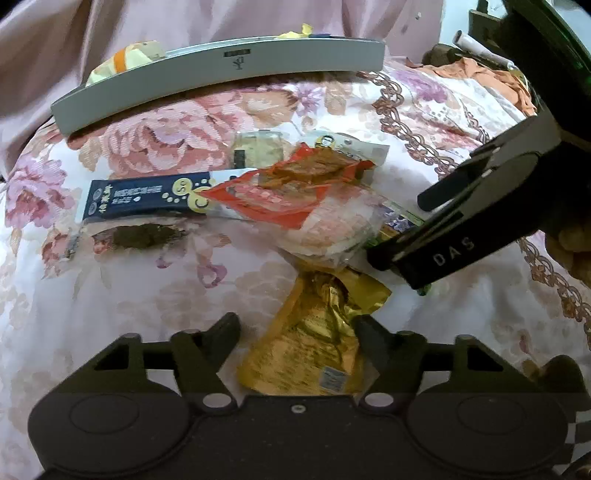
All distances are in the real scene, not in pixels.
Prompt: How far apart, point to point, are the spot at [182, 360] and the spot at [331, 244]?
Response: That's roughly 10.6 centimetres.

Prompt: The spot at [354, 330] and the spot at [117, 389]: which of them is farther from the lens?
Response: The more distant is the spot at [354, 330].

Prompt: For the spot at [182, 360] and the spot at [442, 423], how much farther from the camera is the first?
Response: Roughly 3.0 centimetres farther from the camera.

